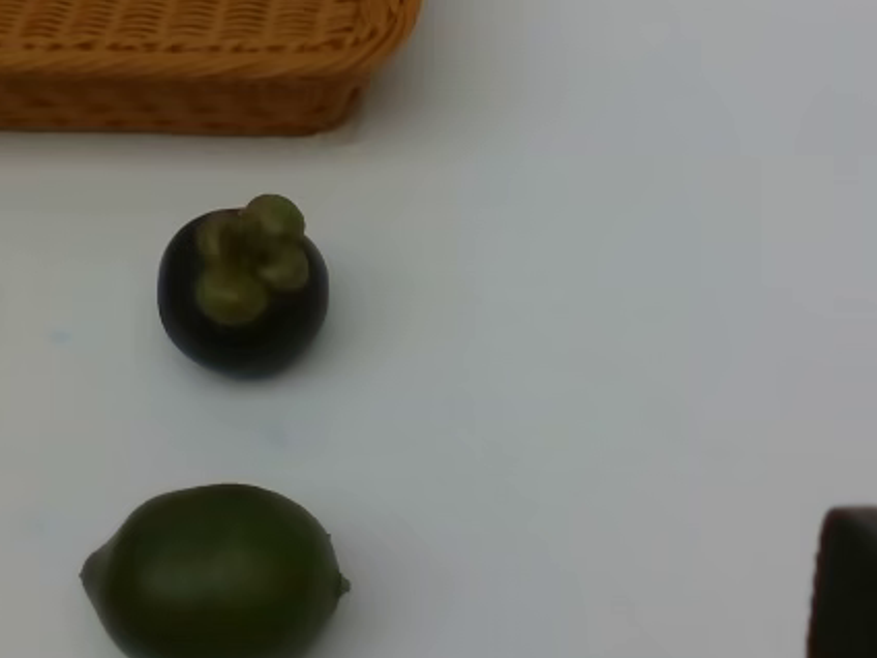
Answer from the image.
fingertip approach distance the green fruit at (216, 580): 0.199 m
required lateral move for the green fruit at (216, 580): left
